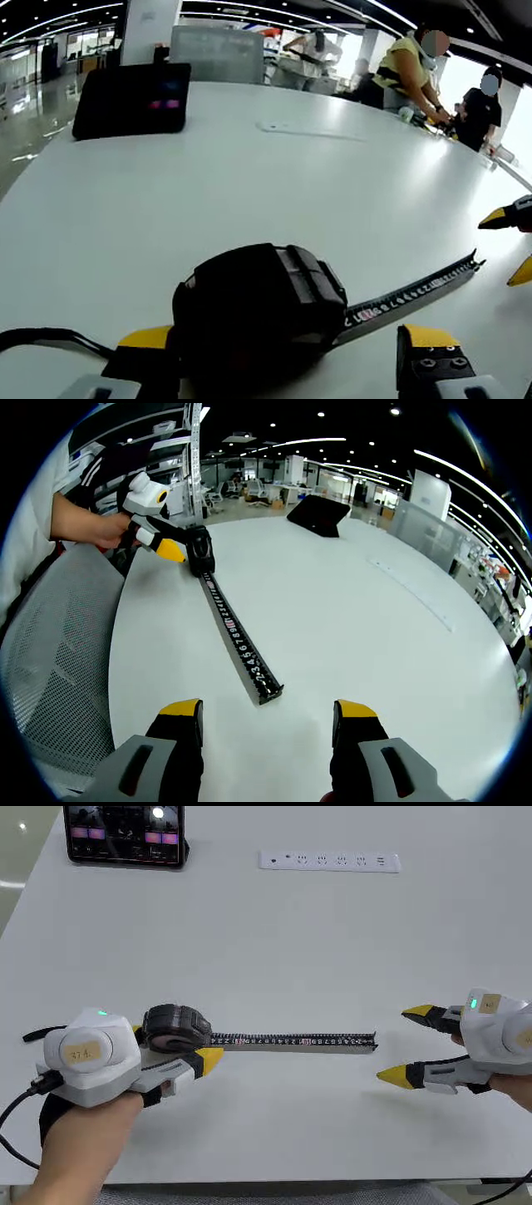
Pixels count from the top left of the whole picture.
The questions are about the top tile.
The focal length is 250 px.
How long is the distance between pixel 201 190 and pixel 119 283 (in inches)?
6.01

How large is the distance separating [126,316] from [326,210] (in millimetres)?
246

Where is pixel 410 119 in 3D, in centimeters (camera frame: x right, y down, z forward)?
(80.7, -47.4, 116.1)

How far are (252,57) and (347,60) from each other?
581.8cm

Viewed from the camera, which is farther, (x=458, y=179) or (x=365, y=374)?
(x=458, y=179)

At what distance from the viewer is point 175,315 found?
10.1 cm

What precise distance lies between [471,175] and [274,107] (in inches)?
29.54

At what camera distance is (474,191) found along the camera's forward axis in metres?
0.522

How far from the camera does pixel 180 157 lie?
0.355m

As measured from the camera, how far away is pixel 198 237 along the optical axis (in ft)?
0.744

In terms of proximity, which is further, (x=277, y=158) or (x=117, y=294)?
(x=277, y=158)

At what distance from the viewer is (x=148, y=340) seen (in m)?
0.082

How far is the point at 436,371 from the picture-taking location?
0.055 meters

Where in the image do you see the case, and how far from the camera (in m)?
[263, 305], 0.083 m

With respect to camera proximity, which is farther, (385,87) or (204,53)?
(385,87)

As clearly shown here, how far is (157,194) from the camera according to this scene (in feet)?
0.889

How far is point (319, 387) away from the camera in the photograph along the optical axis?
0.408ft

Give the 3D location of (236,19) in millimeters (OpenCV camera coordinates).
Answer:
(-978, -4946, 5390)
